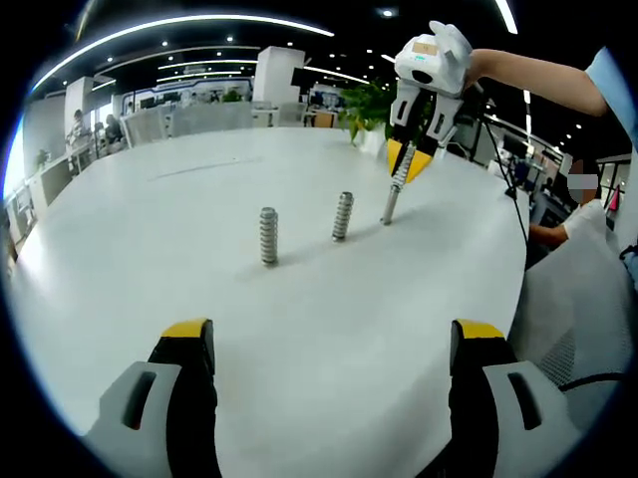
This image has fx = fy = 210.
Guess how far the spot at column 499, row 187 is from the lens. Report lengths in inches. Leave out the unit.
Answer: 33.0
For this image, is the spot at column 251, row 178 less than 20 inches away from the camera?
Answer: Yes
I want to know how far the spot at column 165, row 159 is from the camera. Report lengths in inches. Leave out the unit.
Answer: 18.2
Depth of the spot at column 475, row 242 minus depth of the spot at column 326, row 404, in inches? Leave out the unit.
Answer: 7.7
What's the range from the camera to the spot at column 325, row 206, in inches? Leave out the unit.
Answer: 12.6
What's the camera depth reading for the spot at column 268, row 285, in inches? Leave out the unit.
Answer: 7.1
